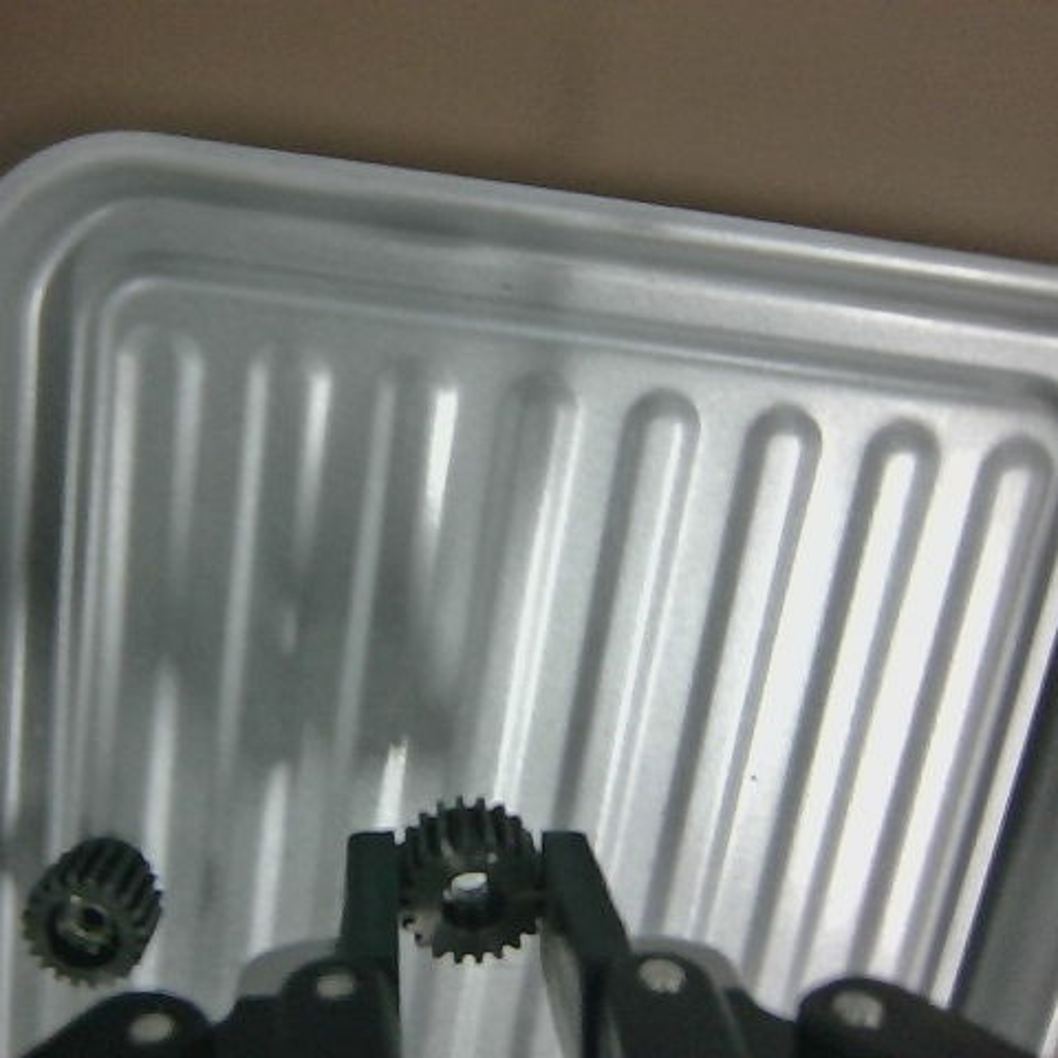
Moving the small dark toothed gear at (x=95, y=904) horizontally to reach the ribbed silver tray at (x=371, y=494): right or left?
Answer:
Right.
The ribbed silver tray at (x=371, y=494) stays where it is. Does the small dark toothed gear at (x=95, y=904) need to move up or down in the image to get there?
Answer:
Up.
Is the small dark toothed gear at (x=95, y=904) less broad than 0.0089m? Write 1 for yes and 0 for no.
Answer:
0
